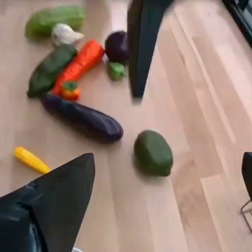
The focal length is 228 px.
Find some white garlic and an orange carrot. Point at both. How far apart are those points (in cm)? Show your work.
White garlic: at (66, 32), depth ~ 44.7 cm
Orange carrot: at (77, 64), depth ~ 42.5 cm
Gap in the image plane ~ 7.7 cm
Depth gap = 44.7 - 42.5 = 2.2 cm
Distance = sqrt(gap in the image plane**2 + depth gap**2) = sqrt(7.7**2 + 2.2**2) = 8.0 cm
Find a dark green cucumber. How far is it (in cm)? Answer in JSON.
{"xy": [52, 69], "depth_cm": 41.0}
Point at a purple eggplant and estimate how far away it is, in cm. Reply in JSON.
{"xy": [82, 116], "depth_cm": 35.9}
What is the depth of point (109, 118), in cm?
36.2
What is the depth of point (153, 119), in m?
0.41
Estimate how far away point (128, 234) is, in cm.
31.0
